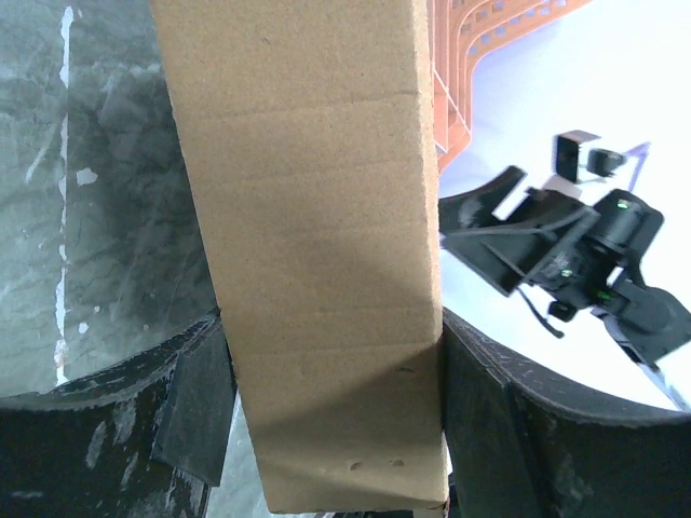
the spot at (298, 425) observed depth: 131 millimetres
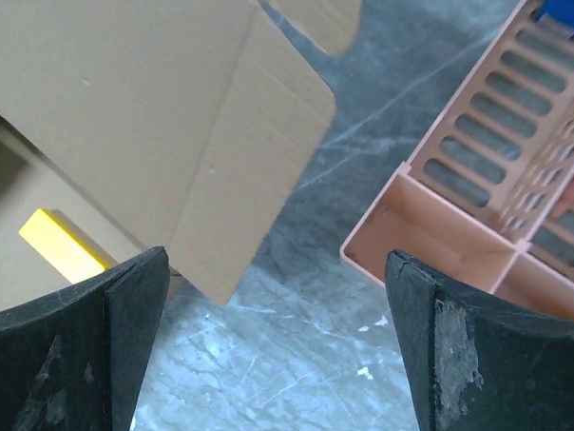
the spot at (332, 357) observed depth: 296 millimetres
